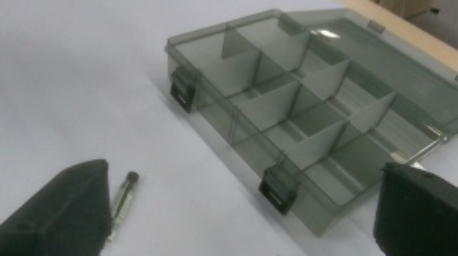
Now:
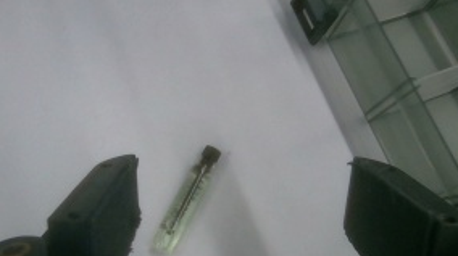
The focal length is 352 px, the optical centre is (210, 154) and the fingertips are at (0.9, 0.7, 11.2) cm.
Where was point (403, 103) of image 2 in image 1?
[249, 134]
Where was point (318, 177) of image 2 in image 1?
[207, 182]
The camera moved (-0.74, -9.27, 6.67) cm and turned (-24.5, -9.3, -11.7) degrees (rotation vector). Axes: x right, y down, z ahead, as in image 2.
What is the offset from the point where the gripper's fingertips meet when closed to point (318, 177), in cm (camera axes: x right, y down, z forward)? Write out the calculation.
In image 1: (207, 182)
Lens distortion: small
With the camera's turn undone = (207, 182) rotated by (24.5, 9.3, 11.7) degrees = (277, 31)
Shift in y = 31 - 177 = -146 px
Pixels from centre = 31 - 154 = -123 px
Depth = (focal length * move down - pixels from centre * move ahead) / shift = (352 * (-9.27) - (-123) * 6.67) / (-146) = (-3263.04 - (-820.41)) / (-146) = -2442.63 / (-146) = 16.7 cm
Right of the camera = (x - centre x) * depth / focal length = (318 - 210) * 16.7 / 352 = 5.1 cm
Down from the camera = (y - centre y) * depth / focal length = (177 - 154) * 16.7 / 352 = 1.1 cm
From the fingertips = (right, down, depth) - fingertips = (5.1, 1.1, 16.7) - (0.9, 0.7, 11.2) = (4.2, 0.4, 5.5) cm
Would the fingertips close on that exact spot? no
